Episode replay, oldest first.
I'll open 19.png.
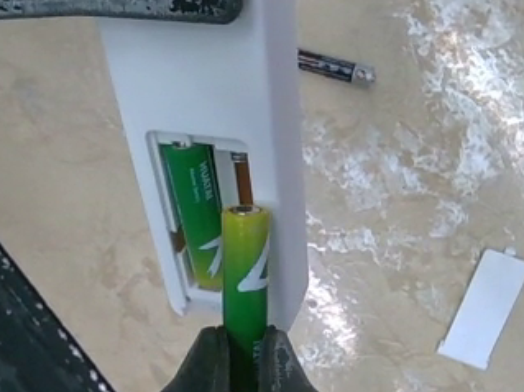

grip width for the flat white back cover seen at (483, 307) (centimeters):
2.4
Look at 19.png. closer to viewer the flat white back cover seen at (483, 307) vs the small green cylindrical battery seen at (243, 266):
small green cylindrical battery
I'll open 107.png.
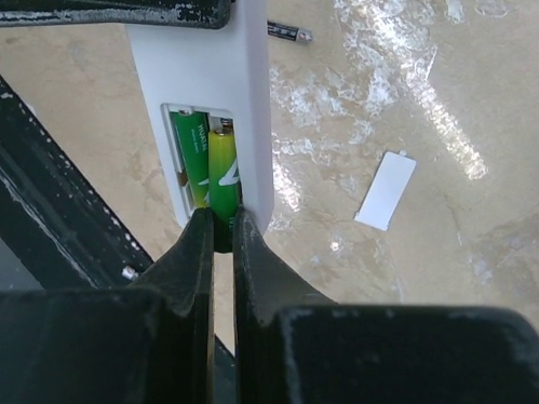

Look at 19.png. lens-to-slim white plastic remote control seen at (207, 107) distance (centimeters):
12.9
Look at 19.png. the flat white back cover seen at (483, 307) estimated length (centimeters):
6.3
